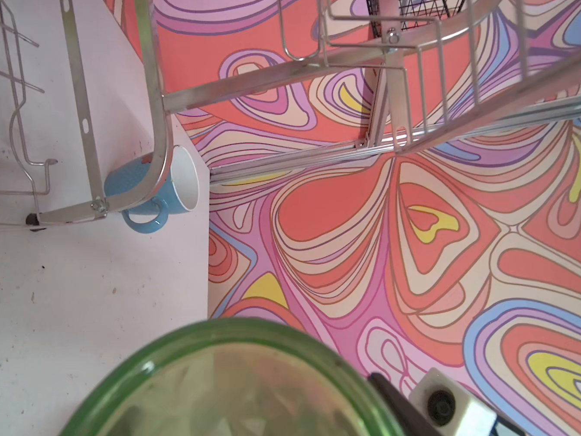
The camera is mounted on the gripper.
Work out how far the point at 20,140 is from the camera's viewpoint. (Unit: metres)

Approx. 0.240 m.

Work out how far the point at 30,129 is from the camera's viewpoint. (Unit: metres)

Approx. 0.252 m.

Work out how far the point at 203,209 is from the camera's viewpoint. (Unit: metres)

Approx. 0.699 m.

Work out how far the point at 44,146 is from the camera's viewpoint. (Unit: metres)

Approx. 0.267 m.

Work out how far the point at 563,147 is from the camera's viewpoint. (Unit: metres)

Approx. 0.769 m.

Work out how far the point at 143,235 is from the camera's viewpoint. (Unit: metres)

Approx. 0.420 m.

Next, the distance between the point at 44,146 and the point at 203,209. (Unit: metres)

Approx. 0.437 m.

